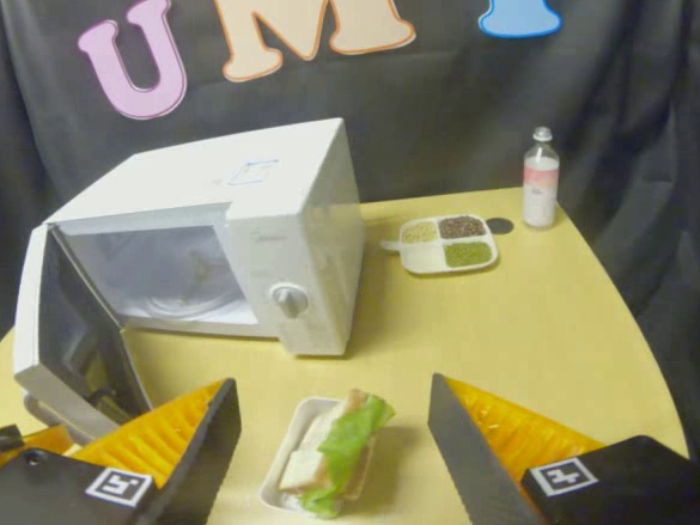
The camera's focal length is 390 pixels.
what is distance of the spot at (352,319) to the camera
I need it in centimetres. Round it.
52 cm
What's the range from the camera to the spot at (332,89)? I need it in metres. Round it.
0.60 m
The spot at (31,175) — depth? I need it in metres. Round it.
0.79 m
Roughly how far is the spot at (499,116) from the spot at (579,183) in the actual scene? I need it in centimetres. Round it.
23 cm
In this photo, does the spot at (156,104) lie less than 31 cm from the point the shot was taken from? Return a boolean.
false
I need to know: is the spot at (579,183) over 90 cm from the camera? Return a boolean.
false
